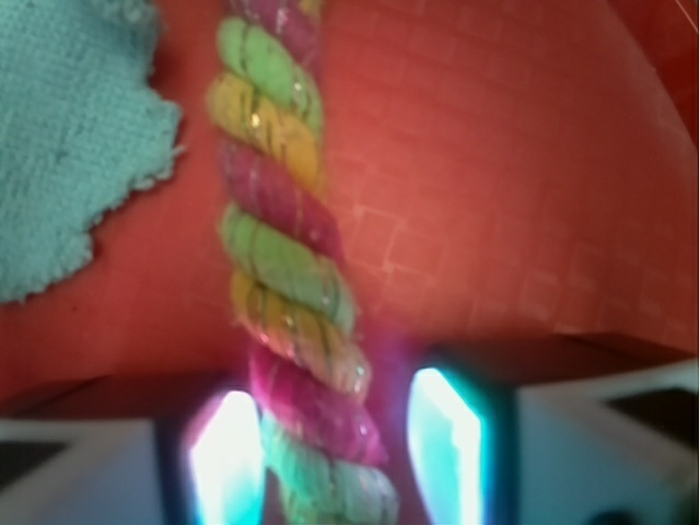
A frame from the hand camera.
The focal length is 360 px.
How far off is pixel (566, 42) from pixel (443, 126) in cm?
3

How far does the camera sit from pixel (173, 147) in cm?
6

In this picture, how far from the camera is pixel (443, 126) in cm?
7

